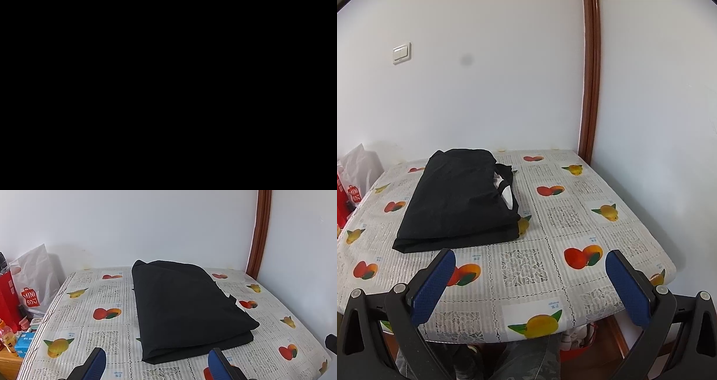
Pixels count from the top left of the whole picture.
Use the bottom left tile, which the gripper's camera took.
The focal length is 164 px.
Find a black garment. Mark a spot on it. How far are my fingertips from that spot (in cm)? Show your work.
Where the fingertips would meet: pixel (157, 348), depth: about 13.1 cm
Black garment: pixel (191, 308), depth: about 37.1 cm
Ahead = object depth - fingertip depth = 37.1 - 13.1 = 24.0 cm
Right of the fingertips: about 7.9 cm
Down from the fingertips: about -2.9 cm
Straight-line distance = sqrt(ahead^2 + right^2 + down^2) = sqrt(24.0^2 + 7.9^2 + (-2.9)^2) = 25.4 cm
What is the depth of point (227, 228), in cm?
66.9
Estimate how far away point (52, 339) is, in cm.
33.3
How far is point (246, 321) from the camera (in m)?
0.340
